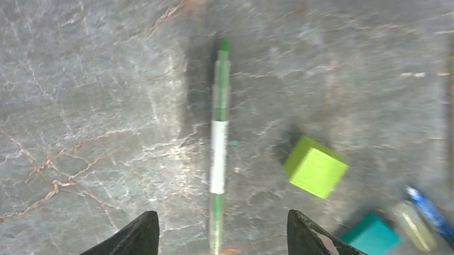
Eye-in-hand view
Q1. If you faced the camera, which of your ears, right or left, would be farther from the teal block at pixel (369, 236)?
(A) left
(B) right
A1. (B) right

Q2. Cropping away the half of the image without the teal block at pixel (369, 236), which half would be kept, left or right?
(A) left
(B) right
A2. (B) right

